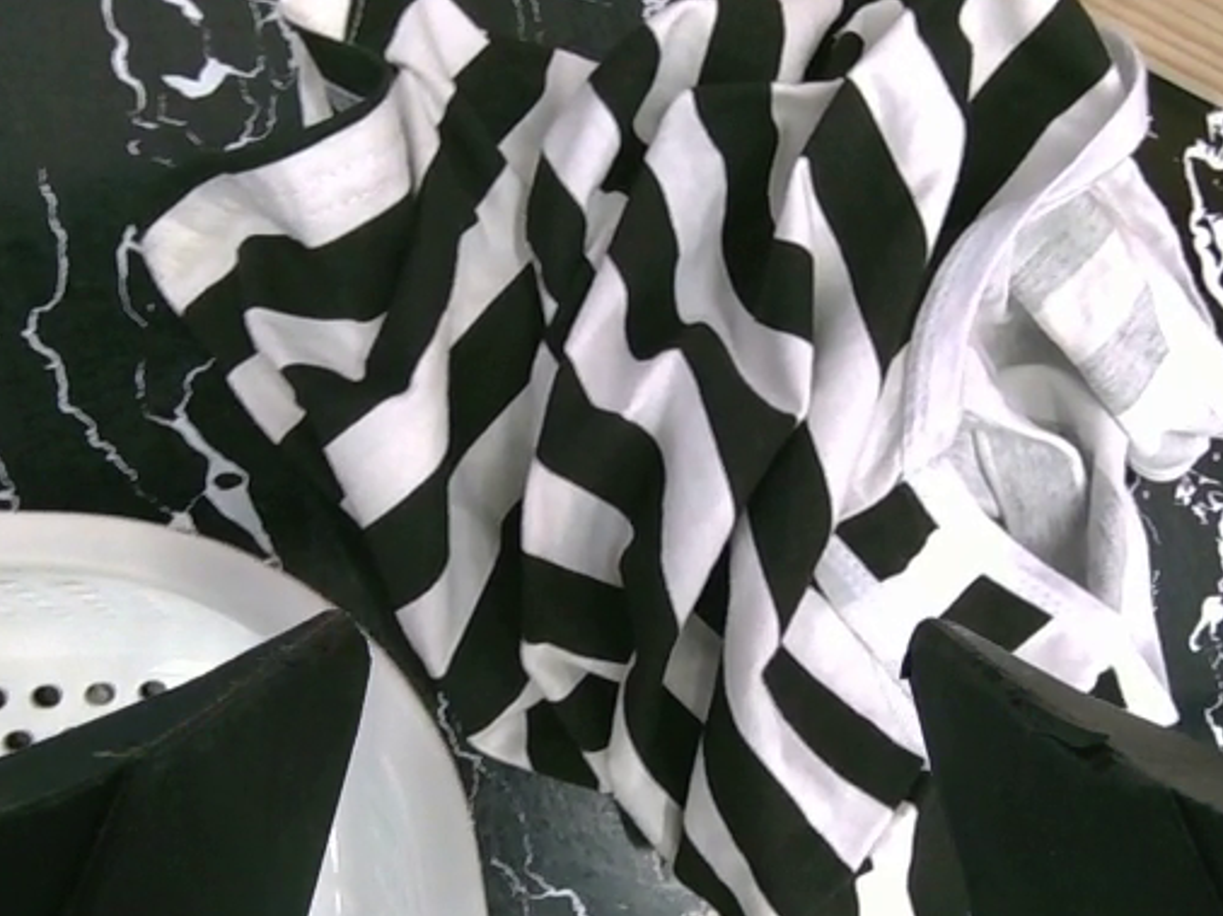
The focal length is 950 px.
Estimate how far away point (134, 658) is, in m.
0.227
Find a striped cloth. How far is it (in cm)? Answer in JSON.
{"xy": [728, 349], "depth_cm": 21.2}
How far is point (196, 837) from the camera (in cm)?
9.3
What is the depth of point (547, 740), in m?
0.241
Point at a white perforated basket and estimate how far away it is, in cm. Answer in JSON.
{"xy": [25, 624], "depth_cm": 21.6}
